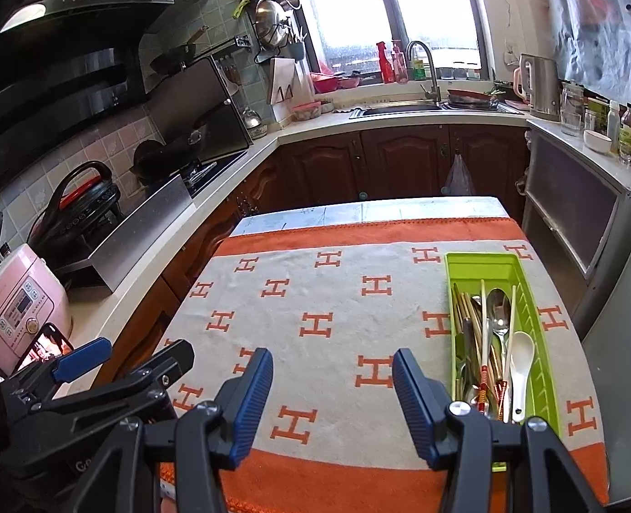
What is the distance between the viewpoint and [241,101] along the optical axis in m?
1.187

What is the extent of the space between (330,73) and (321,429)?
178.3 cm

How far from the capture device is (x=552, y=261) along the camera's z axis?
0.780 m

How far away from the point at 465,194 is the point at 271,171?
2.642 ft

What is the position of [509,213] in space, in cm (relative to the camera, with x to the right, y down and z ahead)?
(91.1, -22.5, 107.5)

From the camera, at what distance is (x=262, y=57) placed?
1043 mm

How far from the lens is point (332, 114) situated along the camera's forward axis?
4.348 feet

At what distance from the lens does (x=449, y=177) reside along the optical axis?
3.453ft

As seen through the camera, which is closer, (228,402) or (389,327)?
(228,402)

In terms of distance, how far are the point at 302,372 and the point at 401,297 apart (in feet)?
0.586

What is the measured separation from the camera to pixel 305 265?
51.1 cm

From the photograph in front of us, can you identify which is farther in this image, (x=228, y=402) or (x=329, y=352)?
(x=329, y=352)

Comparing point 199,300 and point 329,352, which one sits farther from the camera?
point 199,300

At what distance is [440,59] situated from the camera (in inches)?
47.33

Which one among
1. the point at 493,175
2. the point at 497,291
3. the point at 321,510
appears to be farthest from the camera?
the point at 493,175

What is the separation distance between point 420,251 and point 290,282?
0.232 m

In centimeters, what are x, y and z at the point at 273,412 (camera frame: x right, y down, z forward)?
(-5.4, 18.6, 29.6)

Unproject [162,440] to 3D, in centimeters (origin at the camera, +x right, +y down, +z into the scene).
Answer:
(-5.0, 5.6, 6.3)

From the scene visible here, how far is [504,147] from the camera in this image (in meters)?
0.909

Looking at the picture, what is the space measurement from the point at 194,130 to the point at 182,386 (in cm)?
77.1

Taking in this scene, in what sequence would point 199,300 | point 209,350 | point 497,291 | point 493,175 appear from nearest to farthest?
1. point 497,291
2. point 209,350
3. point 199,300
4. point 493,175

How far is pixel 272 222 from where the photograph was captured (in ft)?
2.276

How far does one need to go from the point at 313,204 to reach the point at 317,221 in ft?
2.217
